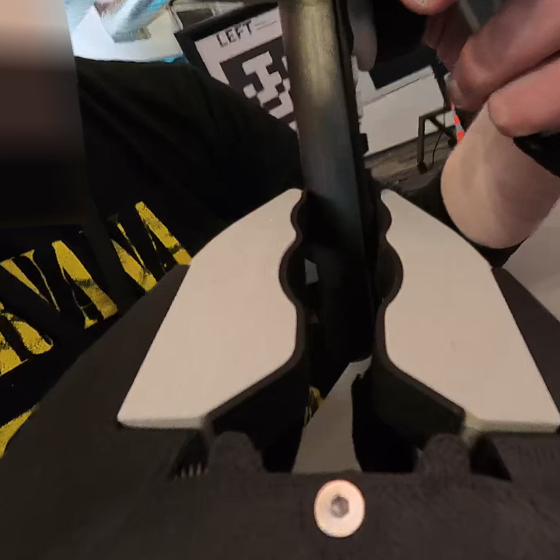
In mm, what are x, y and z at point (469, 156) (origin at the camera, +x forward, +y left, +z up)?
(235, -119, 78)

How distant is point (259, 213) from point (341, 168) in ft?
0.088

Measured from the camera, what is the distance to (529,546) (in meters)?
0.048

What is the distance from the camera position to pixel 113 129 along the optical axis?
0.353 meters

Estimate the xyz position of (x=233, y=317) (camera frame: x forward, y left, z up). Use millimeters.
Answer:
(84, 8, -6)

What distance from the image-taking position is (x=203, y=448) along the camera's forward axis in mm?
70

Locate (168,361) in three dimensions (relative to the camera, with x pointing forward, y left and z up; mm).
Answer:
(78, 18, -13)

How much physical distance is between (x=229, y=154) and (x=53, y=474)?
0.366 metres

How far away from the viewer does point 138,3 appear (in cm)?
415.0

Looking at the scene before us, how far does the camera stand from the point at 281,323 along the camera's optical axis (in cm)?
8.2

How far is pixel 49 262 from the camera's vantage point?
32.5 cm

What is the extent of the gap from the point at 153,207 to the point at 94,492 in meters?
0.328

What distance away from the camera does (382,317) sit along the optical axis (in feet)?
0.265

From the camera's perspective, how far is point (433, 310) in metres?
0.081

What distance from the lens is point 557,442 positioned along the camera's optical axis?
0.059 meters
